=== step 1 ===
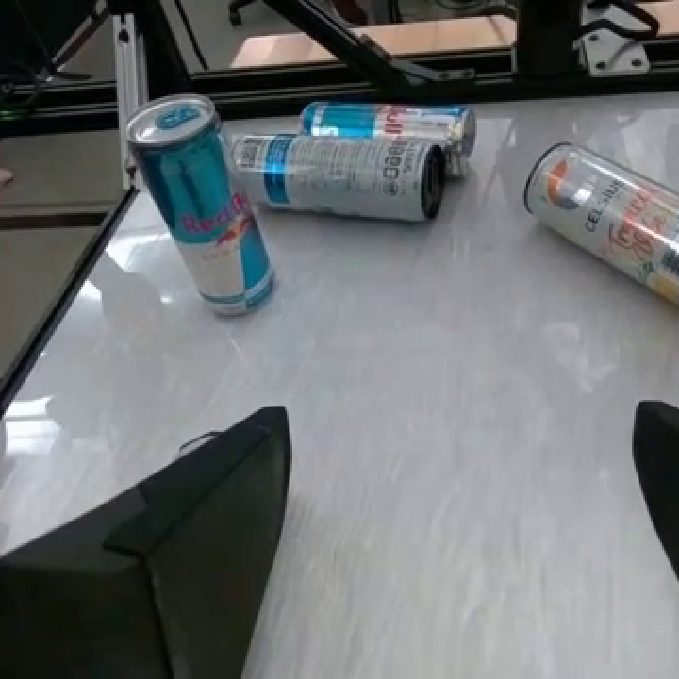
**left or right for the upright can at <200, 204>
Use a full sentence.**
Horizontally, the upright can at <200, 204> is offset from the gripper to the left.

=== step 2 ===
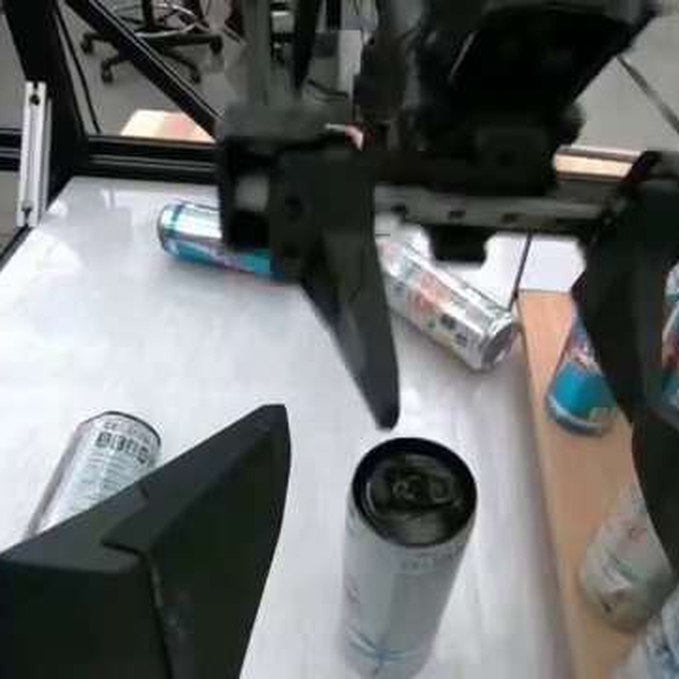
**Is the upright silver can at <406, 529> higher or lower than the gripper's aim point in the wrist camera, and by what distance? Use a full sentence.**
Seen from the wrist camera, the upright silver can at <406, 529> sits off the gripper axis vertically, at 10.4 cm down.

